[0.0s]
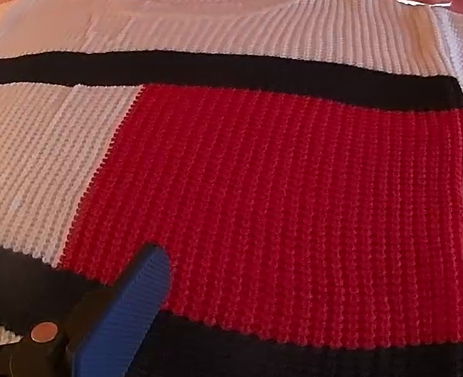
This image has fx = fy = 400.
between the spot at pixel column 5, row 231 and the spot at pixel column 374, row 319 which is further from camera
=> the spot at pixel column 5, row 231
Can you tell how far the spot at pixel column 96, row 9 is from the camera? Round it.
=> about 0.38 metres
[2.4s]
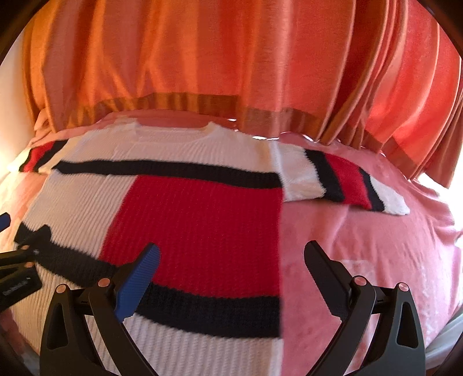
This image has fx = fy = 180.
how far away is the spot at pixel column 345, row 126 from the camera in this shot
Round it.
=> about 0.41 metres
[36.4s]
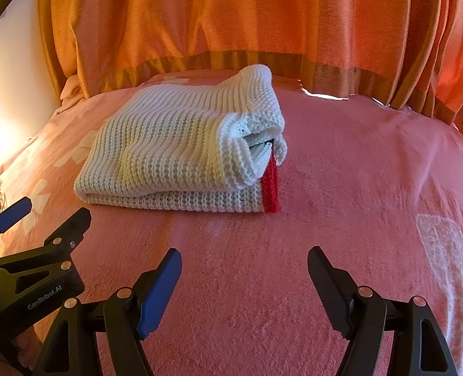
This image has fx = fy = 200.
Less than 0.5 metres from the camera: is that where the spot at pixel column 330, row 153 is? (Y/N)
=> Y
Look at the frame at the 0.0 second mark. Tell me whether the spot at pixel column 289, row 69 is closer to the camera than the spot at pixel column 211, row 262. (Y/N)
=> N
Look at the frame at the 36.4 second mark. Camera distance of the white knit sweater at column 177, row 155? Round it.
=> about 0.16 metres
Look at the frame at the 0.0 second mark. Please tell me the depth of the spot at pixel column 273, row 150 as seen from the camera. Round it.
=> about 0.24 metres
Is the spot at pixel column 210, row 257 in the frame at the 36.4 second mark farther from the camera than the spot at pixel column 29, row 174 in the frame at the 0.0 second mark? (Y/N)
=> N
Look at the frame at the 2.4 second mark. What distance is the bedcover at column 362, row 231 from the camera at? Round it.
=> about 0.25 metres
